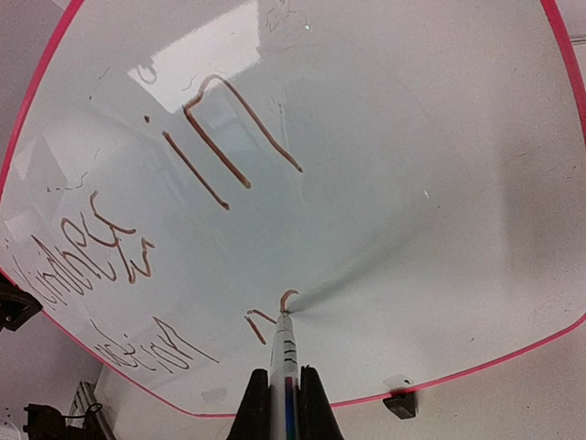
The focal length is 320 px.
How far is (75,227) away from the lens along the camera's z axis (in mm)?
161

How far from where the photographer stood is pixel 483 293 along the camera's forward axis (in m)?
0.135

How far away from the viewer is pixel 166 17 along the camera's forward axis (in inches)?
3.53

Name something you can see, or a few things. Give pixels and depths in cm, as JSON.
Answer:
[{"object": "marker", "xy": [285, 346], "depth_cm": 12.0}, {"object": "whiteboard", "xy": [412, 183], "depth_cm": 11.1}]

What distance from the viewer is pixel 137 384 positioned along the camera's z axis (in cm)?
29.8

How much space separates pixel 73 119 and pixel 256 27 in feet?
0.312

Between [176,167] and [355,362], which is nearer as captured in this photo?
[176,167]

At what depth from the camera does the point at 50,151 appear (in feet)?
0.430

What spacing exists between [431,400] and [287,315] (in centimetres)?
14.8

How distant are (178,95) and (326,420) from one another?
0.114 m

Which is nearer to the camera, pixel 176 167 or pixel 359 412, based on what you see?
pixel 176 167

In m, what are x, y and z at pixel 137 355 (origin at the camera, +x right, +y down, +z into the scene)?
(-0.134, 0.121, 0.247)

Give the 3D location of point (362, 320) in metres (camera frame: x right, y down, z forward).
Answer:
(0.041, 0.053, 0.160)

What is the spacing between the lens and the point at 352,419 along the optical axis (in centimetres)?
23.1

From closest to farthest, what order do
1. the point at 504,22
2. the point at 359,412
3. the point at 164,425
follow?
1. the point at 504,22
2. the point at 359,412
3. the point at 164,425

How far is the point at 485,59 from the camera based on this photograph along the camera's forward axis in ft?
0.259

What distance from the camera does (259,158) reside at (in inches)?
4.58

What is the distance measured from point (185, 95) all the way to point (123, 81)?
0.029m
